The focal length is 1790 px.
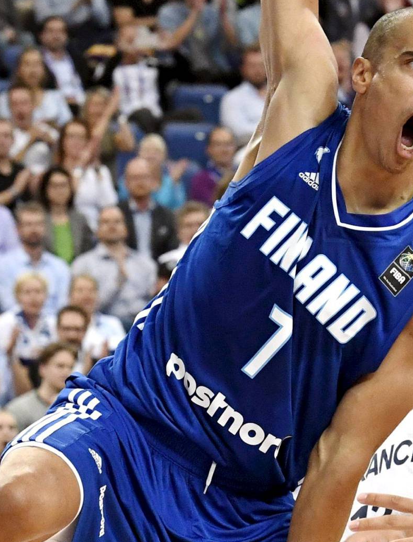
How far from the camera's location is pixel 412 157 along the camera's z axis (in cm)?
438

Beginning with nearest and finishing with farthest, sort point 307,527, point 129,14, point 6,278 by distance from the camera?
point 307,527, point 6,278, point 129,14

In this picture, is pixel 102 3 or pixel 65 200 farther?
pixel 102 3

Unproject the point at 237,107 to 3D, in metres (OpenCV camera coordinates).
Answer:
(0.24, -1.23, 13.44)

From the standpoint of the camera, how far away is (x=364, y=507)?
524 cm

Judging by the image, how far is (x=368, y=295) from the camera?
14.4 feet

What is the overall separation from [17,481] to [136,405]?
50cm

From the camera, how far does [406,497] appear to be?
4212mm

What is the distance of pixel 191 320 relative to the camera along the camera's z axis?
448 cm

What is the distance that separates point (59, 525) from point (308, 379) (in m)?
0.74

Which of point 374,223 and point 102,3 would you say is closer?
point 374,223

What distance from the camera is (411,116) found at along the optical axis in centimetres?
435

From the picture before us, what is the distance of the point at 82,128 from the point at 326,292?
7.92m

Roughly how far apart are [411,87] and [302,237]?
45 centimetres

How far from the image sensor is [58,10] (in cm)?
1384

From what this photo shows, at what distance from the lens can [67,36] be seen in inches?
535

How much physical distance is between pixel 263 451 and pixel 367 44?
3.54 ft

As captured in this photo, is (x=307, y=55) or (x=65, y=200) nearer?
(x=307, y=55)

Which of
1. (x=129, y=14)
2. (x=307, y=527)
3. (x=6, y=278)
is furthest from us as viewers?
(x=129, y=14)

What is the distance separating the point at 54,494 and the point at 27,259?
7.16m

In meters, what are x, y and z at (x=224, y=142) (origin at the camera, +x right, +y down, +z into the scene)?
(0.13, -0.90, 12.55)

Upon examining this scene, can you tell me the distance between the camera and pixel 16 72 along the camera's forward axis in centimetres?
1295

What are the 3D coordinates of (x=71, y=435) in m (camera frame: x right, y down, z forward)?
(-0.33, 0.40, 4.35)
